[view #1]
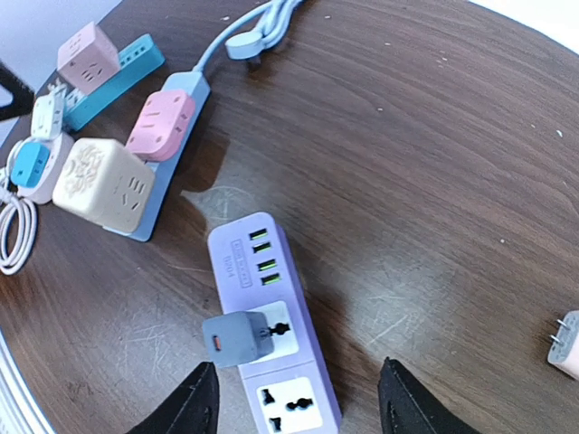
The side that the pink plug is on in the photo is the left.
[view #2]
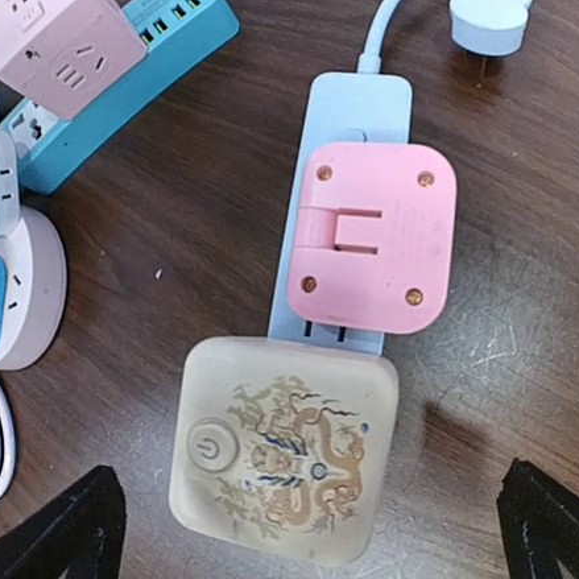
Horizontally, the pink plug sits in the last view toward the right.
